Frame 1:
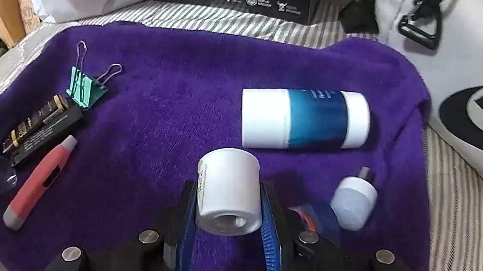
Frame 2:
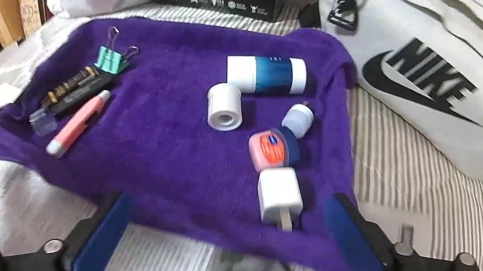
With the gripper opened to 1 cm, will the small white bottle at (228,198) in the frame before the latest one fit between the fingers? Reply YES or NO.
NO

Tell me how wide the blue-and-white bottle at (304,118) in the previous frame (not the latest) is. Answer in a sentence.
My estimate is 3 cm.

